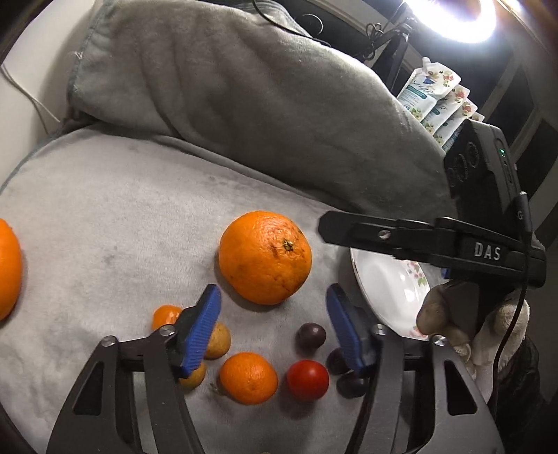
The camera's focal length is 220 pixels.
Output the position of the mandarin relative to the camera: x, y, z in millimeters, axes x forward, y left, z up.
(99, 14, -81)
